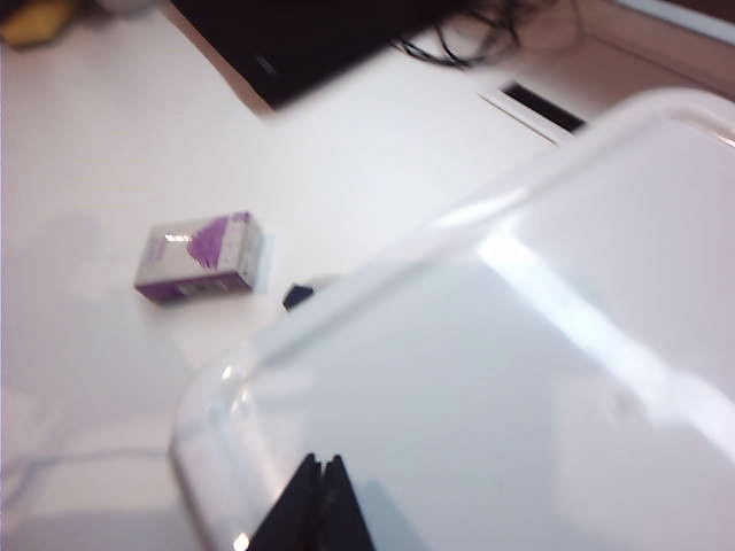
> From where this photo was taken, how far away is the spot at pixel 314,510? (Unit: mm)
90 millimetres.
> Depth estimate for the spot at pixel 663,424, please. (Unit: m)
0.215 metres.
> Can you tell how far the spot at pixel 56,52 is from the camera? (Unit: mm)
683 millimetres.
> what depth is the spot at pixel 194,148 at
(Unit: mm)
483 millimetres.
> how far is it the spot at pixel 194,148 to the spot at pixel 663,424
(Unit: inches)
16.9 inches.
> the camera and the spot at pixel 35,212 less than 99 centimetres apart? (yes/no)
Yes.
